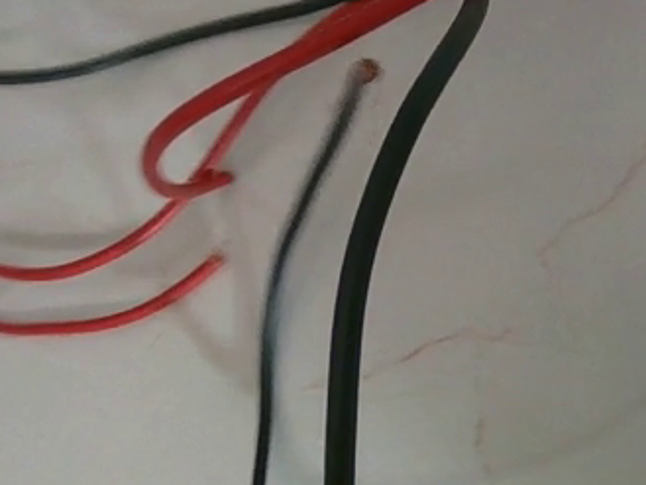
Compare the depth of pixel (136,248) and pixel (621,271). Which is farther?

Pixel (136,248)

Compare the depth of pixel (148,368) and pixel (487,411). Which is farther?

Pixel (148,368)

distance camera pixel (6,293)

19.8 cm

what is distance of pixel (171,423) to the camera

17.4 cm

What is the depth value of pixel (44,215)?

19.4 cm

